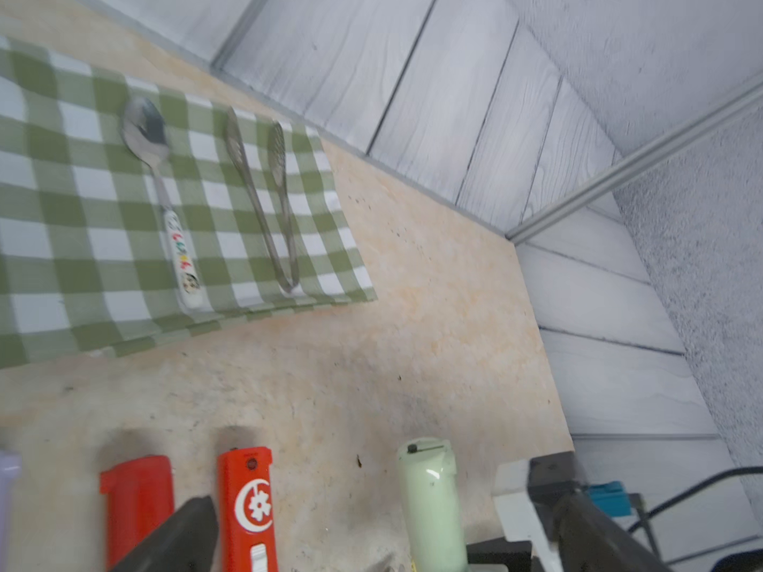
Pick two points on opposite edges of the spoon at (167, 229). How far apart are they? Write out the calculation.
Actual size: about 17.7 cm
Edge pixels: (135, 98), (188, 309)
Apparent size = sqrt((188 - 135)^2 + (309 - 98)^2) = 218 px
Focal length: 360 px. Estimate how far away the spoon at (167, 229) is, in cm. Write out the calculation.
Depth = focal length * actual size / apparent size = 360 * 17.7 / 218 = 29.2 cm
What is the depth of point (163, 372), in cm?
27.0
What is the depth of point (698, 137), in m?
0.614
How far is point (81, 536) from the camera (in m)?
0.212
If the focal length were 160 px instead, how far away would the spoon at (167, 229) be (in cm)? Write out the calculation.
Depth = focal length * actual size / apparent size = 160 * 17.7 / 218 = 13.0 cm
